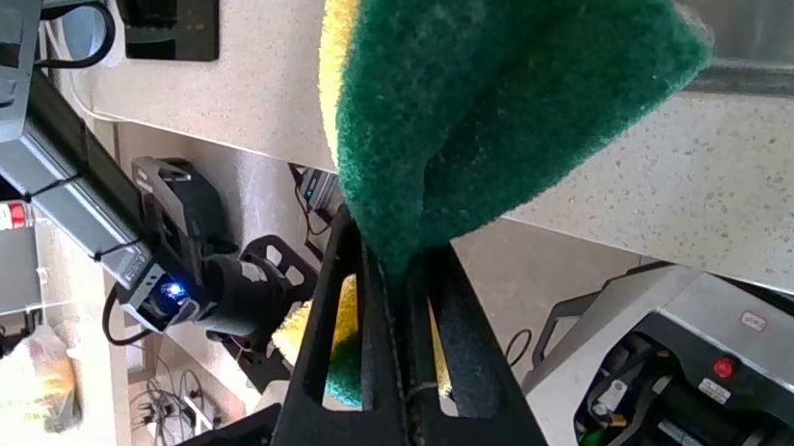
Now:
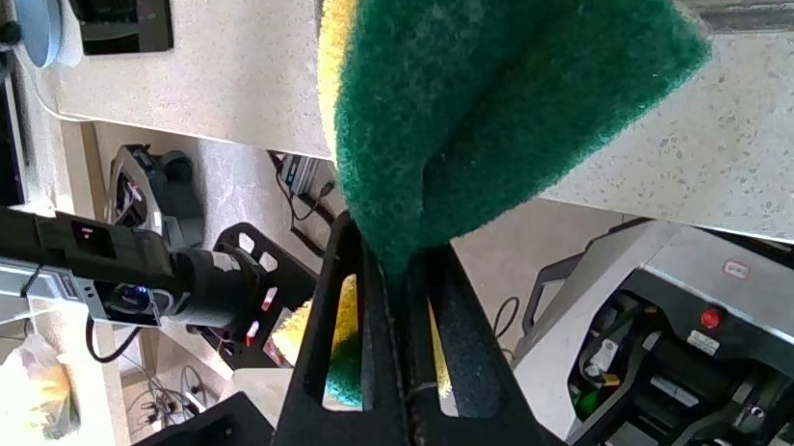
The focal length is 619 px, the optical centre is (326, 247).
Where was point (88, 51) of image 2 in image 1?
[130, 54]
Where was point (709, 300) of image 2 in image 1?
[724, 349]
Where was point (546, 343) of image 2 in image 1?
[555, 378]
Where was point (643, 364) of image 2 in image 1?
[651, 407]
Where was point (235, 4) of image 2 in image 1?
[286, 23]
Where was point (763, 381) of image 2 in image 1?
[772, 435]
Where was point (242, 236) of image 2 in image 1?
[270, 248]
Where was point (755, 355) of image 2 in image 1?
[766, 408]
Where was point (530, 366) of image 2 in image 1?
[537, 400]
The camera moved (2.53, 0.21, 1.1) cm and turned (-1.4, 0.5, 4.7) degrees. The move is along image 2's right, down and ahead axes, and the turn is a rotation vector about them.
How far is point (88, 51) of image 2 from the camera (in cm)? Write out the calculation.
Same point in image 1: (130, 54)
Lens distortion: small
Without the rotation = (130, 54) rotated by (1.4, -0.5, -4.7) degrees = (107, 54)
Disparity in x = 107 - 88 = 19 px
Pixels from centre = 107 - 326 = -219 px
Depth = (focal length * move right - pixels from centre * move ahead) / disparity = (619 * 2.53 - (-219) * 1.1) / 19 = (1566.07 - (-240.9)) / 19 = 1806.97 / 19 = 95.1 cm
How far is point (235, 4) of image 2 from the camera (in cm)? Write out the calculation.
Same point in image 1: (286, 23)
Lens distortion: small
Without the rotation = (286, 23) rotated by (1.4, -0.5, -4.7) degrees = (261, 10)
Disparity in x = 261 - 235 = 26 px
Pixels from centre = 261 - 326 = -65 px
Depth = (focal length * move right - pixels from centre * move ahead) / disparity = (619 * 2.53 - (-65) * 1.1) / 26 = (1566.07 - (-71.5)) / 26 = 1637.57 / 26 = 63.0 cm
